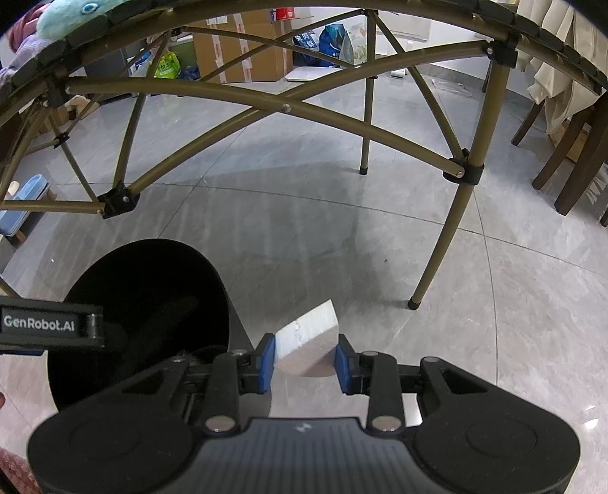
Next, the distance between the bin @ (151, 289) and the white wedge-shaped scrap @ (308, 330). 275 millimeters
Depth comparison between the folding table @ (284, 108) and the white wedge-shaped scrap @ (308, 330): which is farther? the folding table
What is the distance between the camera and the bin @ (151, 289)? 322 millimeters
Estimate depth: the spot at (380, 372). 83 millimeters
